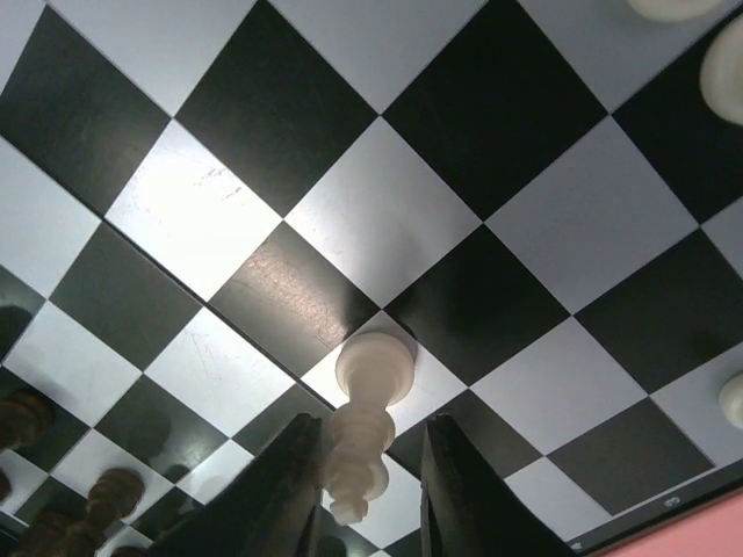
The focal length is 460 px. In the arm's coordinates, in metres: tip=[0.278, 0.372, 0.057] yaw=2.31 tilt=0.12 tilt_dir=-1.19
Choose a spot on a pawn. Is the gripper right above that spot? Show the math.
Pawn: at (27, 414)
Where the gripper would land: (377, 438)
Offset right in the image ≈ -0.107 m
Offset up in the image ≈ -0.021 m (measured parallel to the ground, though from here the point appears above the landing spot)
Image right, in the arm's axes = (cos(yaw), sin(yaw)) = (cos(2.31), sin(2.31)) = (-0.674, 0.739)
Image up, in the arm's axes = (-sin(yaw), cos(yaw)) = (-0.739, -0.674)
Move = offset right × image right + offset up × image up = -0.107 × (-0.674, 0.739) + (-0.021) × (-0.739, -0.674) = (0.088, -0.065) m
New position = tip + move = (0.278, 0.372) + (0.088, -0.065) = (0.366, 0.307) m
Length of the move = √(0.088² + (-0.065)²) = 0.109 m
Lined up (within 0.02 m)? 0.109 ≥ 0.02, so no
